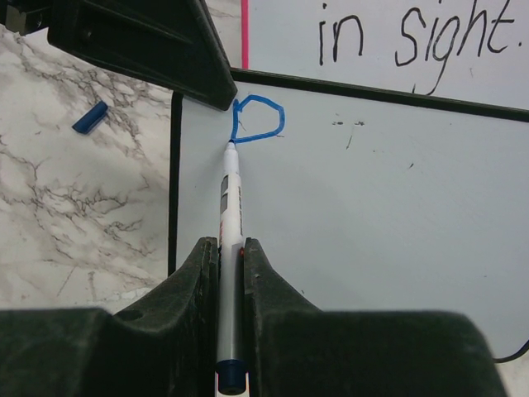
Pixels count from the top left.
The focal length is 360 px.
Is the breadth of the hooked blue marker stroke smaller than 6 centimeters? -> yes
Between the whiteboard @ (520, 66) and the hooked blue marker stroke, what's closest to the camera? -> hooked blue marker stroke
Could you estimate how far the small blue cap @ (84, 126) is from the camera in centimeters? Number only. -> 36.3
